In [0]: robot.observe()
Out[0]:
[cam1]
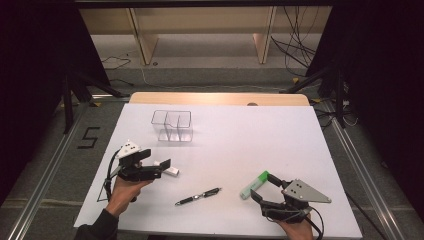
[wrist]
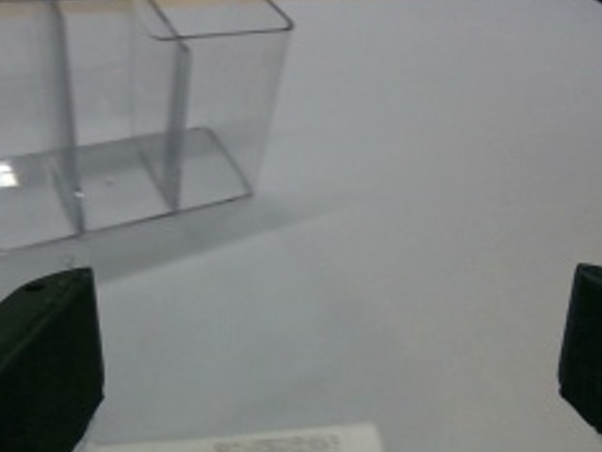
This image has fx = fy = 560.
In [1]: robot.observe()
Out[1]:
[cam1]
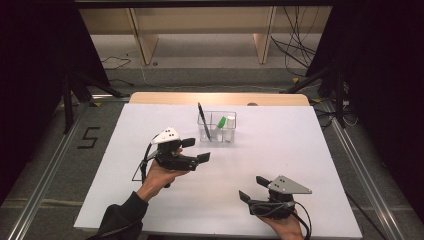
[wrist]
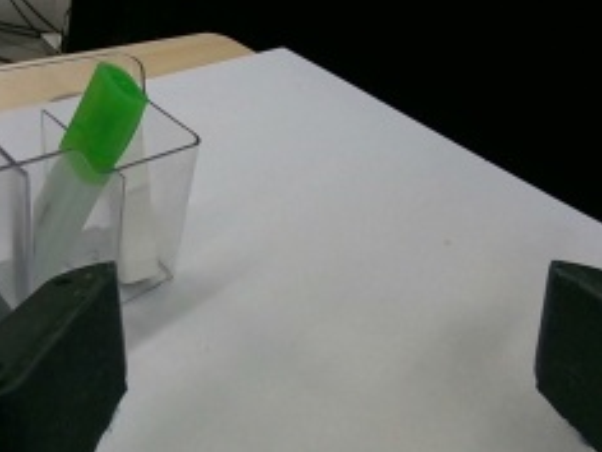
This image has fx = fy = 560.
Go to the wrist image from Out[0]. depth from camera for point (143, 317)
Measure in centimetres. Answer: 20.6
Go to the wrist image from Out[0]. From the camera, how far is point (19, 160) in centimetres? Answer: 19.6
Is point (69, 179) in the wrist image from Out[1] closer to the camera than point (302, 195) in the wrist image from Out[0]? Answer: yep
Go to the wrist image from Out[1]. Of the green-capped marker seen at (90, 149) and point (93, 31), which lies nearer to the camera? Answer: green-capped marker seen at (90, 149)
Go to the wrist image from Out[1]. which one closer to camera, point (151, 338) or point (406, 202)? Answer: point (151, 338)
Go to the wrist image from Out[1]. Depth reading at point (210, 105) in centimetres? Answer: 46.5
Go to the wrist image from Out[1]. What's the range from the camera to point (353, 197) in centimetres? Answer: 41.2
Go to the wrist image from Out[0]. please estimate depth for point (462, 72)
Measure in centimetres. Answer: 41.4
